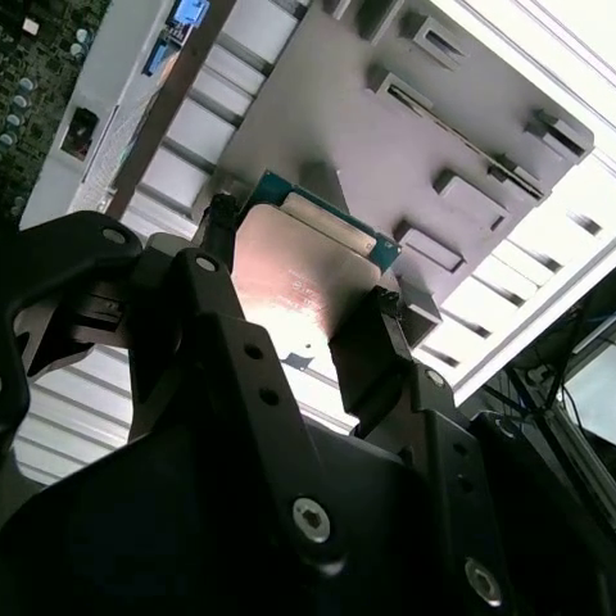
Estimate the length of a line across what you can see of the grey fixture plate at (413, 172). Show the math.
True span: about 21.5 cm
Edge pixels: (268, 78), (515, 225)
Span in the image = sqrt((515 - 268)^2 + (225 - 78)^2) = 287 px
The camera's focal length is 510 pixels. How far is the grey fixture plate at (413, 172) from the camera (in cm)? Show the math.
Depth = focal length * true span / span in the image = 510 * 21.5 / 287 = 38.2 cm
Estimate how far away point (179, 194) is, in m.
0.389
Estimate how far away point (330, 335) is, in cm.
15.8
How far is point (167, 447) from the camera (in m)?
0.073
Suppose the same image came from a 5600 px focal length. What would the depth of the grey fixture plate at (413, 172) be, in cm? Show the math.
Depth = focal length * true span / span in the image = 5600 * 21.5 / 287 = 419.5 cm
